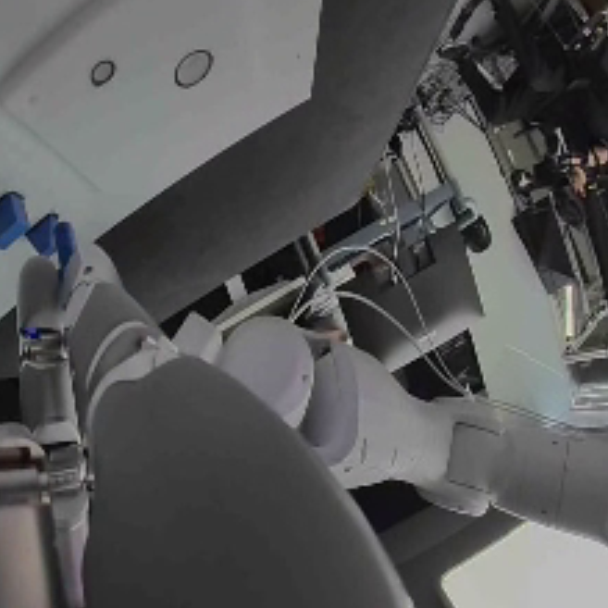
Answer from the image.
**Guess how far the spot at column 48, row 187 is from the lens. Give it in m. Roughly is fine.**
About 0.18 metres.

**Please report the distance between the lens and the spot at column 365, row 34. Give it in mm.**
272 millimetres.

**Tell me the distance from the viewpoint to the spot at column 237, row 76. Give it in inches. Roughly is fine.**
Depth: 9 inches.

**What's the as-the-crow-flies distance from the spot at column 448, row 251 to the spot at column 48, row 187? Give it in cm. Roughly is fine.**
About 174 centimetres, straight-line.

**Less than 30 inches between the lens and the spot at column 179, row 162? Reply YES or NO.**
YES.

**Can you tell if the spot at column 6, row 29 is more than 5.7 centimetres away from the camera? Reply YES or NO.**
YES.

